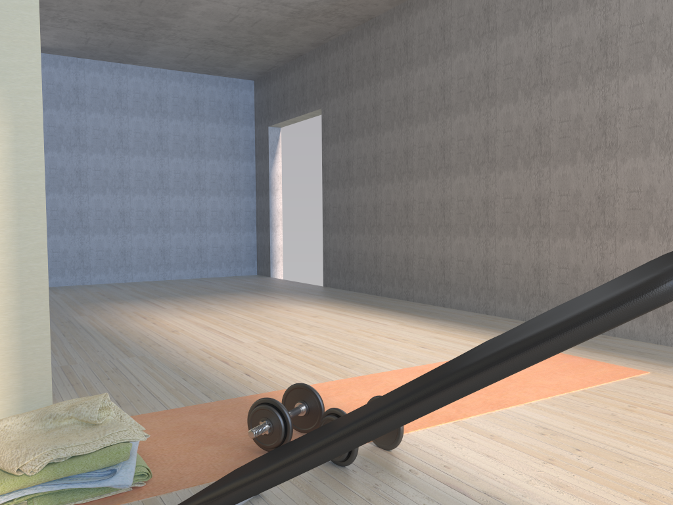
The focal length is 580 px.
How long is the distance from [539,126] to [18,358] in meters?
3.52

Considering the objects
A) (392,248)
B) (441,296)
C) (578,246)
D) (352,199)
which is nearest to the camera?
(578,246)

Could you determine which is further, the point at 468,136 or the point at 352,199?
the point at 352,199

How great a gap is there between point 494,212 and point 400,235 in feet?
3.92

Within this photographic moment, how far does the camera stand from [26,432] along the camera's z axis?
5.37ft

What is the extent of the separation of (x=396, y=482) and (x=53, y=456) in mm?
912

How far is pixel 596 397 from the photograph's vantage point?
2.44 m

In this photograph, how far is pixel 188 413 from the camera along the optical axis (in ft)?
7.46

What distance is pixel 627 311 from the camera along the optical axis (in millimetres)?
776

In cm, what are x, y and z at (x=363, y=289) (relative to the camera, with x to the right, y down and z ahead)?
(29, 39, 610)

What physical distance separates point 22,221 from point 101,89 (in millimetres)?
5655

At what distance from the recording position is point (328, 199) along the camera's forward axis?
6.65m

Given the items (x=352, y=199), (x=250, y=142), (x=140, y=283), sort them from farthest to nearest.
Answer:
(x=250, y=142), (x=140, y=283), (x=352, y=199)

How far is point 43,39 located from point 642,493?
6.91 meters

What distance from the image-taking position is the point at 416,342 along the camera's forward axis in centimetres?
357

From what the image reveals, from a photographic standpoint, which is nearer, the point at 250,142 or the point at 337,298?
the point at 337,298

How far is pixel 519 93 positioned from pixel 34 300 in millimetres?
3506

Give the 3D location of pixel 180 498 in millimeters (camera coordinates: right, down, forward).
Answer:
(-421, 663, 1571)

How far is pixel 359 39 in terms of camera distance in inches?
236

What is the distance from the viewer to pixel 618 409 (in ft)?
7.49

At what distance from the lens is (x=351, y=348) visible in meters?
3.42

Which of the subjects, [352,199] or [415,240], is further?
[352,199]

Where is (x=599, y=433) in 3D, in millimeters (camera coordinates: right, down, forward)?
(912, 629, 2024)
